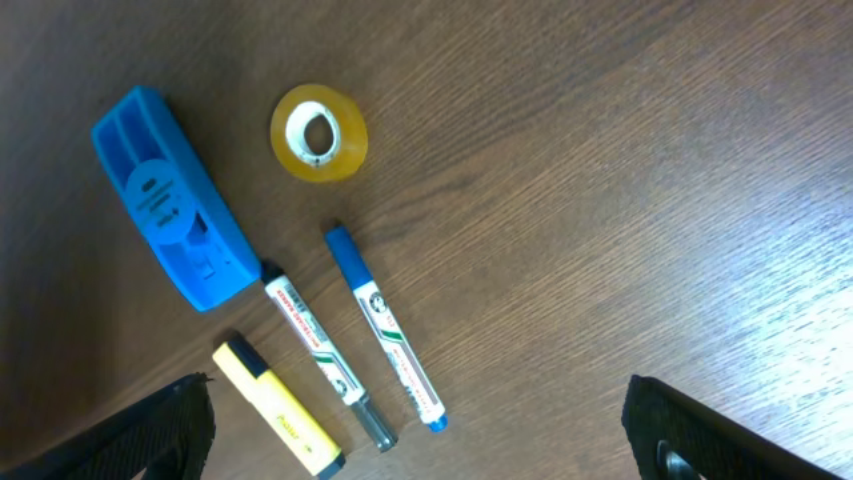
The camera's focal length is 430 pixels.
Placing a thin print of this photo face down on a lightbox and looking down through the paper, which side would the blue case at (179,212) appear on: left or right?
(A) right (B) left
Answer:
A
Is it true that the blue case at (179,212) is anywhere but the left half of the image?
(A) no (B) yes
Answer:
A
